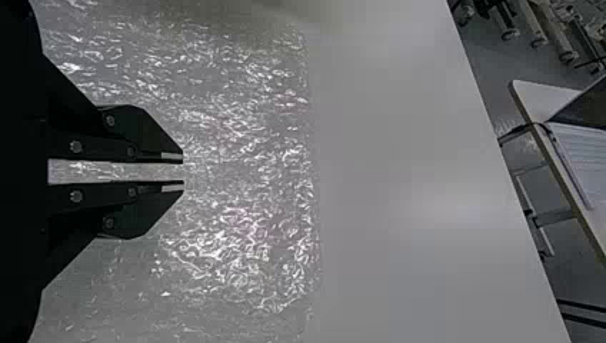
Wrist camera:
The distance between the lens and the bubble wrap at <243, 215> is 246 mm.
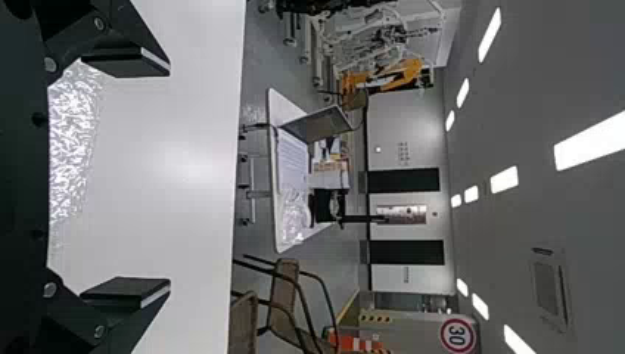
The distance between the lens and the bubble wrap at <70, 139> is 309 mm.
